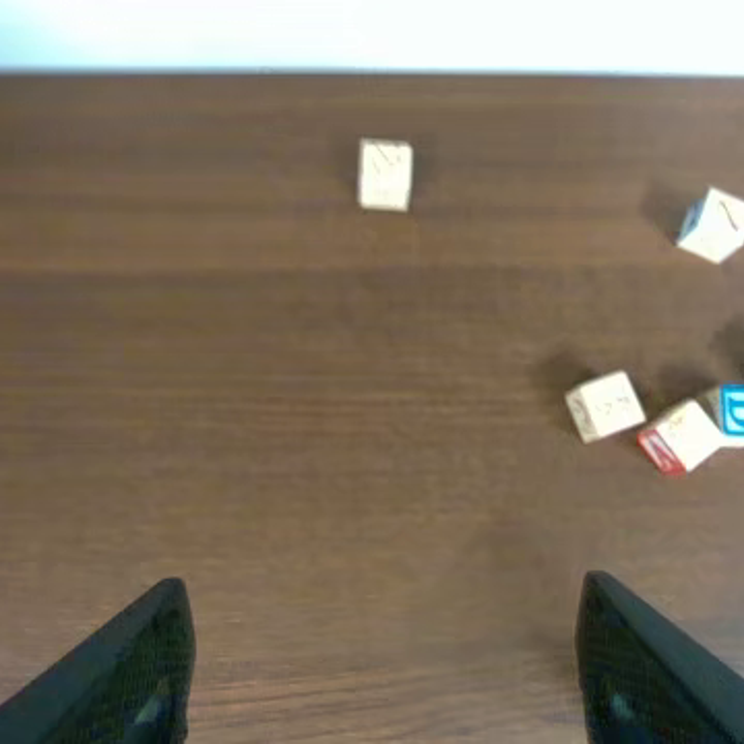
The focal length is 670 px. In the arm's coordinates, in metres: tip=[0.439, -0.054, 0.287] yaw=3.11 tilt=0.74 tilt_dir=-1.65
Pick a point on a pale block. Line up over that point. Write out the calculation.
Pale block: pixel (385, 156)
Where the gripper would land: (361, 580)
Offset right in the image ≈ 0.008 m
Offset up in the image ≈ 0.250 m
Image right, in the arm's axes = (cos(yaw), sin(yaw)) = (cos(3.11), sin(3.11)) = (-1.000, 0.032)
Image up, in the arm's axes = (-sin(yaw), cos(yaw)) = (-0.032, -1.000)
Move = offset right × image right + offset up × image up = 0.008 × (-1.000, 0.032) + 0.250 × (-0.032, -1.000) = (-0.016, -0.250) m
New position = tip + move = (0.439, -0.054) + (-0.016, -0.250) = (0.423, -0.304) m
Distance to move = √((-0.016)² + (-0.250)²) = 0.251 m
Already lined up (within 0.02 m)? 0.251 ≥ 0.02, so no
